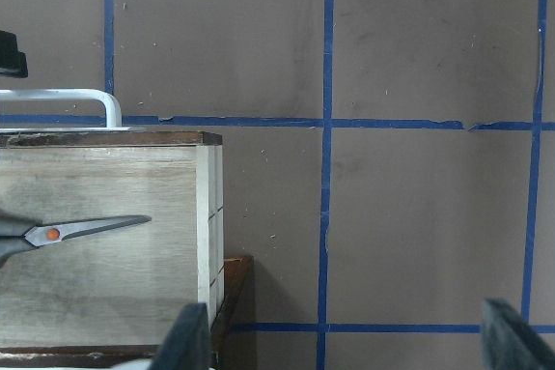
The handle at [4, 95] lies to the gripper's left.
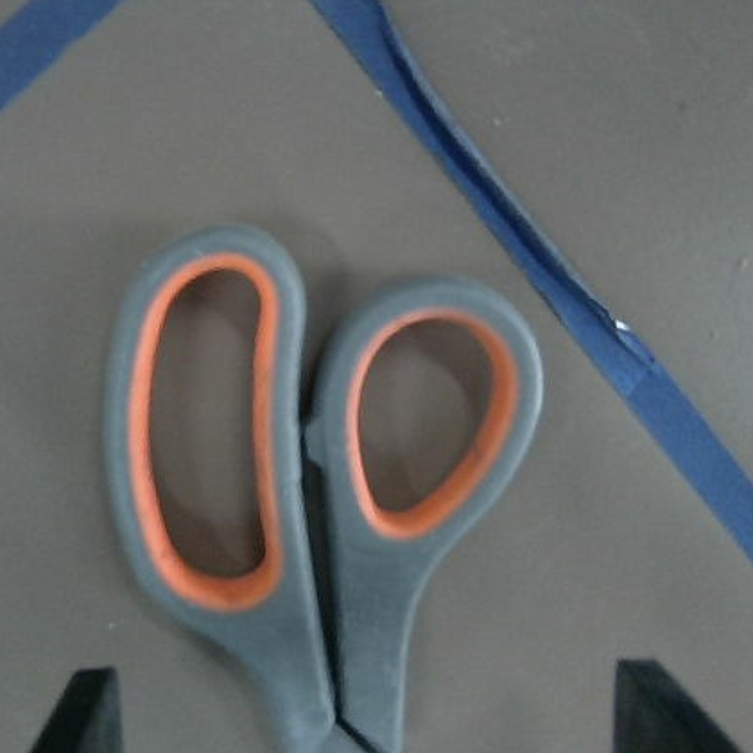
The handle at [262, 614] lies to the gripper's left.
